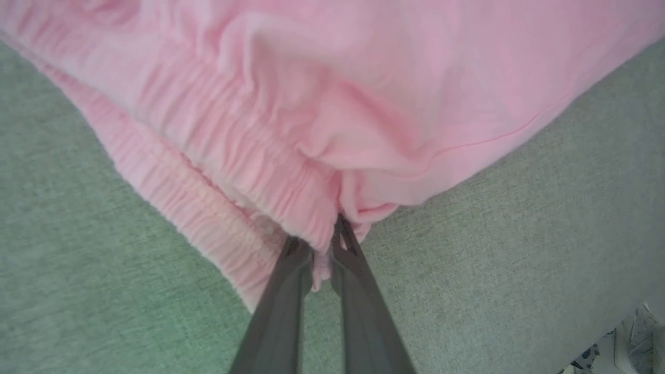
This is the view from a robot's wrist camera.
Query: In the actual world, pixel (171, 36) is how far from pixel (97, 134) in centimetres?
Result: 3.9 centimeters
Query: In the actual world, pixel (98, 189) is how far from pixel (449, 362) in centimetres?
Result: 16.4 centimeters
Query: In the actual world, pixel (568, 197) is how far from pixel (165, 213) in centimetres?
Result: 18.9 centimeters
